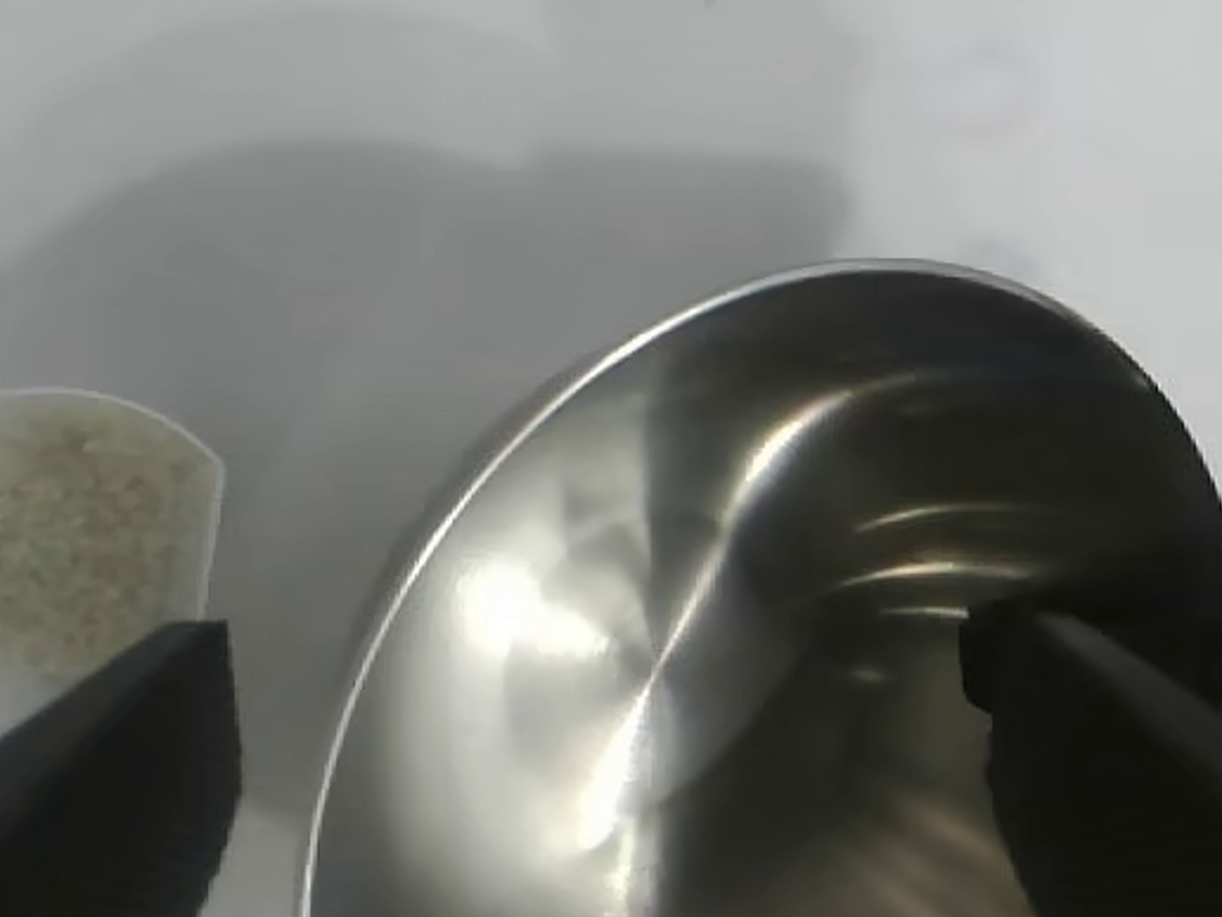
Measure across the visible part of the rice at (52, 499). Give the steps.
True size ≈ 6.0 cm
Opposite edges: (20, 665), (71, 404)
Size in pixels = √((71 − 20)² + (665 − 404)²) = 266 px
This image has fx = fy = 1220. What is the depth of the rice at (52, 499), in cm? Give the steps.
Depth = focal length × true size / size in pixels = 1220 × 6.0 / 266 = 27.5 cm
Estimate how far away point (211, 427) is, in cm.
29.9
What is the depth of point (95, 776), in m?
0.094
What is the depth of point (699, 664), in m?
0.293
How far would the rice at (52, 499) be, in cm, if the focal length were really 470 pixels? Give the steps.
Depth = focal length × true size / size in pixels = 470 × 6.0 / 266 = 10.6 cm
